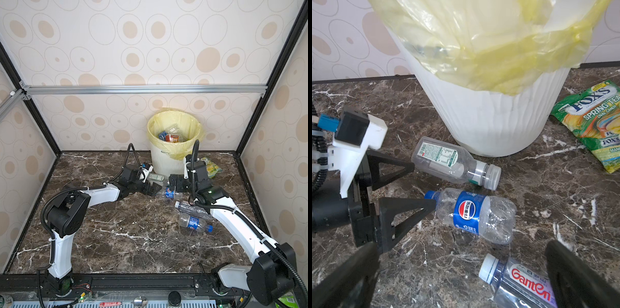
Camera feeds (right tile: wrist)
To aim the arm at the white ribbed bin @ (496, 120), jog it 4.8 cm to the right and 2.0 cm up.
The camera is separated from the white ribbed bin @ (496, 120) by 22.9 cm.
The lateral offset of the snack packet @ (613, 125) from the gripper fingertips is 25.9 cm to the right.
